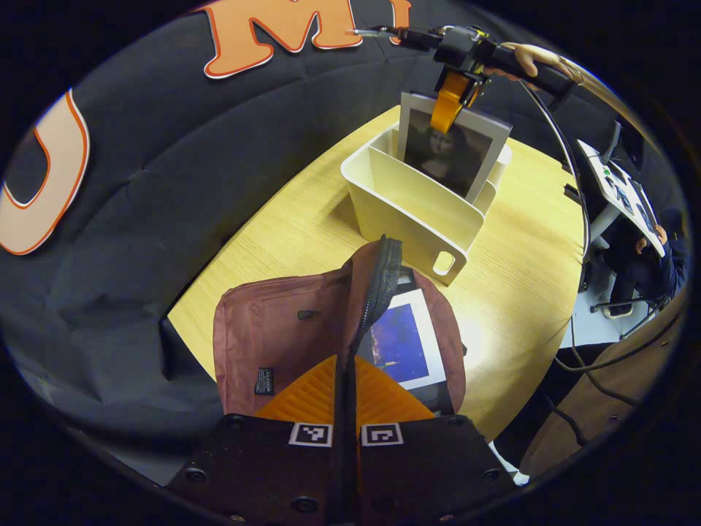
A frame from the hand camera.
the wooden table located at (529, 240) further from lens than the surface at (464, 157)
Yes.
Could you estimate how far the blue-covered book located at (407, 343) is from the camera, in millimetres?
Around 314 mm.
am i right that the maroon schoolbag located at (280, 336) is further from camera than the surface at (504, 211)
No.
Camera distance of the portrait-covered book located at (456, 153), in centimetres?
Around 29.4 cm.
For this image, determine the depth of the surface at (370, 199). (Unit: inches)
Around 13.7 in.
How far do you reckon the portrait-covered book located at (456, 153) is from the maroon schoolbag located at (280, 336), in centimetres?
Around 42.0 cm.
